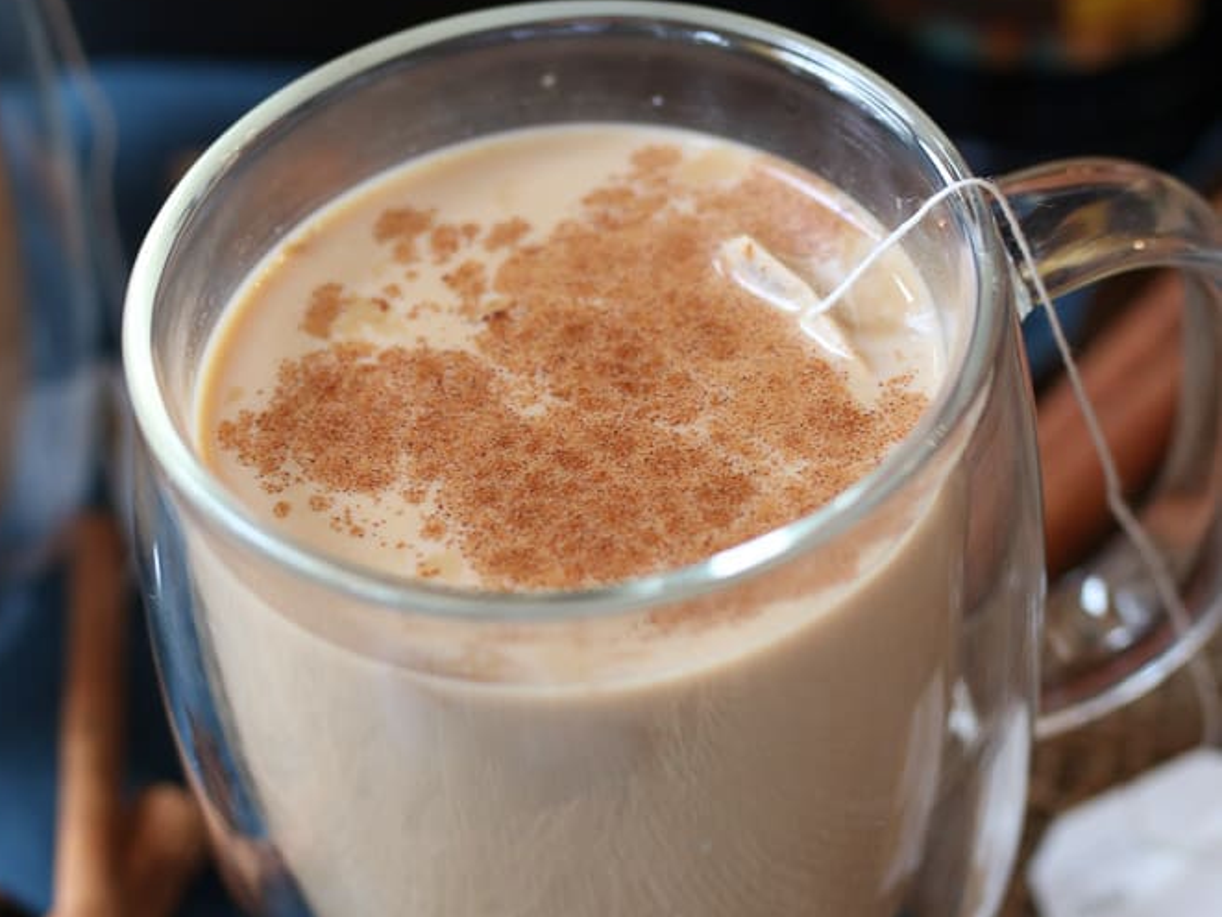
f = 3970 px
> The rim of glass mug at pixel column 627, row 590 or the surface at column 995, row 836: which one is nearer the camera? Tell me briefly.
Going with the rim of glass mug at pixel column 627, row 590.
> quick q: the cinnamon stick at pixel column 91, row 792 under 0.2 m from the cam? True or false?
false
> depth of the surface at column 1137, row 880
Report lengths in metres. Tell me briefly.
About 0.44 m from the camera.
